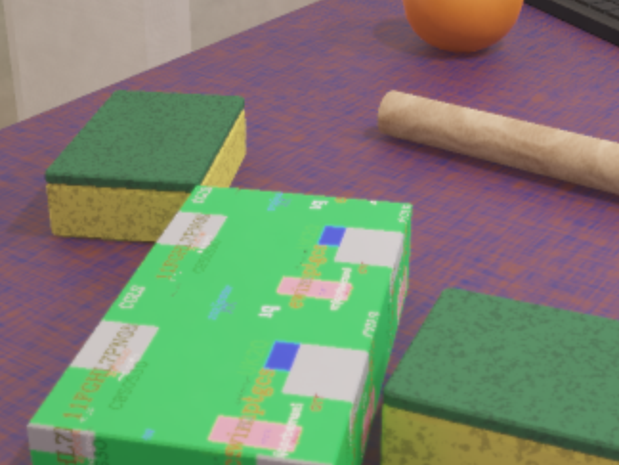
Does the gap between the lens and the sponge at <144, 163> exceed 100cm? Return a boolean. -> False
Distance of point <213, 142> from the lens? Give it in centimetres. Round it. -> 54
the depth at the box at <232, 381>? Give it in centimetres. Round it. -> 35
What is the Euclidean distance between the box at <232, 381> and point <41, 240>? Give it in centimetres. Round it. -> 21
